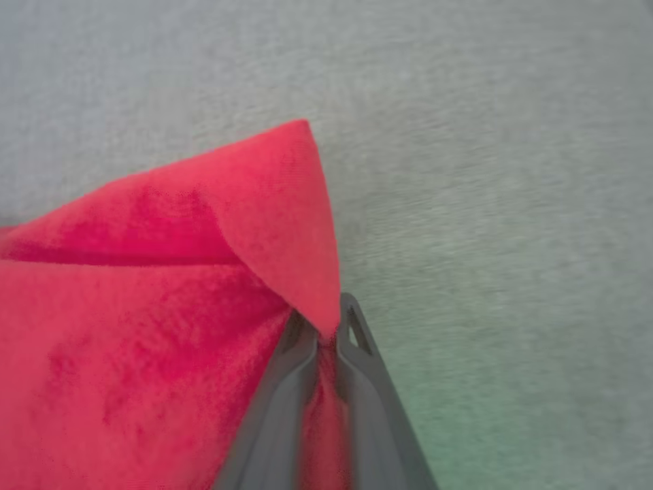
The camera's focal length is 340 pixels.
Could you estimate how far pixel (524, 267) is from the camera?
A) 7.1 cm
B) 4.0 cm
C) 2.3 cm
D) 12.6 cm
D
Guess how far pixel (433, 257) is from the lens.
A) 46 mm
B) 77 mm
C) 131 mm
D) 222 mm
C
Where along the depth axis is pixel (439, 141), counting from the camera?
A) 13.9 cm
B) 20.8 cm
A
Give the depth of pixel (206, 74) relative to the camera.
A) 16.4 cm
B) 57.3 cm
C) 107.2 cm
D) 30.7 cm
A
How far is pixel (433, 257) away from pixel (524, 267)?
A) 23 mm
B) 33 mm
B
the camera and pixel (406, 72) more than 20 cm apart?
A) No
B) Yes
A
